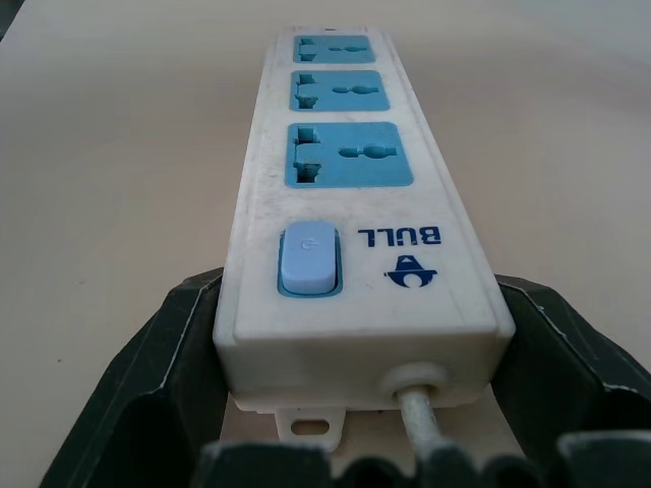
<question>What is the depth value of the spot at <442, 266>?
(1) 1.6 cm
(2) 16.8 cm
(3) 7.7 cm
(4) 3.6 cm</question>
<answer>(3) 7.7 cm</answer>
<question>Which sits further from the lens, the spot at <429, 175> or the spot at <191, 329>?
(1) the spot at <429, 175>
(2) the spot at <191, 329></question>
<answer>(1) the spot at <429, 175></answer>
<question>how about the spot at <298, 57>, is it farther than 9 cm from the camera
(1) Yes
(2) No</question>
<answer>(1) Yes</answer>
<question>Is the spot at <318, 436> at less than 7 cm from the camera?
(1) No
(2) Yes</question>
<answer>(1) No</answer>
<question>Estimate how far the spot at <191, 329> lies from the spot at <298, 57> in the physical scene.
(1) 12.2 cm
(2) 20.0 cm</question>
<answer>(1) 12.2 cm</answer>
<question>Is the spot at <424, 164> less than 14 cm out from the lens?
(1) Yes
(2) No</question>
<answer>(1) Yes</answer>
